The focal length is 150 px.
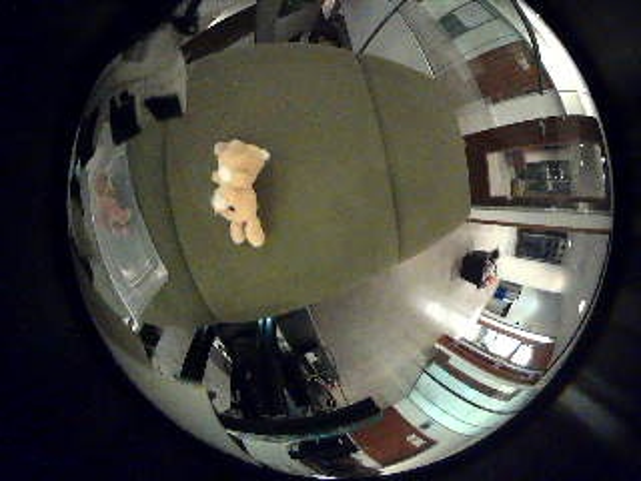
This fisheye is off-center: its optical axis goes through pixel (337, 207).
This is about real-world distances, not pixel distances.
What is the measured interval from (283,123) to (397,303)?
142.2 cm

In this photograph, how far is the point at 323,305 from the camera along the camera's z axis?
2.765ft

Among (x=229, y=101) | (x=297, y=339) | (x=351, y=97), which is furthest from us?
(x=297, y=339)

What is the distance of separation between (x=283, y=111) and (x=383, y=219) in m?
0.370

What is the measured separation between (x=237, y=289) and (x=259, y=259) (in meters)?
0.096

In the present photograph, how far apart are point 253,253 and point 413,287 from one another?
135.3 cm

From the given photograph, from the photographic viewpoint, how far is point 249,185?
21.8 cm

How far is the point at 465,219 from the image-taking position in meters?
0.621

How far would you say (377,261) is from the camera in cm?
40.6

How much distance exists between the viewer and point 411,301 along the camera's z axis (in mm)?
1148

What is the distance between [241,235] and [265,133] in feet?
0.703

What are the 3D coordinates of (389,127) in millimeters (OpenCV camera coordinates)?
(150, -232, 404)

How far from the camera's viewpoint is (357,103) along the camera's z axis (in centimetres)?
36.2

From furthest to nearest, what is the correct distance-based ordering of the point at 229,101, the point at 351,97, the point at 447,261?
the point at 447,261 → the point at 351,97 → the point at 229,101

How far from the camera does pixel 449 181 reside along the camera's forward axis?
0.535 metres

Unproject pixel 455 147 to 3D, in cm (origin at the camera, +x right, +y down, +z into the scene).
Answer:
(54.4, -27.0, 56.0)

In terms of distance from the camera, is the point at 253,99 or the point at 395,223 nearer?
the point at 253,99

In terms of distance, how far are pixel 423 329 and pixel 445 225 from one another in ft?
5.588

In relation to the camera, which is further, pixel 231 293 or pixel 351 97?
pixel 351 97

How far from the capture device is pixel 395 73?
1.377 feet

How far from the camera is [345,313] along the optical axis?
902 millimetres

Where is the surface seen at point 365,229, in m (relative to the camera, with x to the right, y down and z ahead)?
(0.069, 0.062, 0.383)

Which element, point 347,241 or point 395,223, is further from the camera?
point 395,223
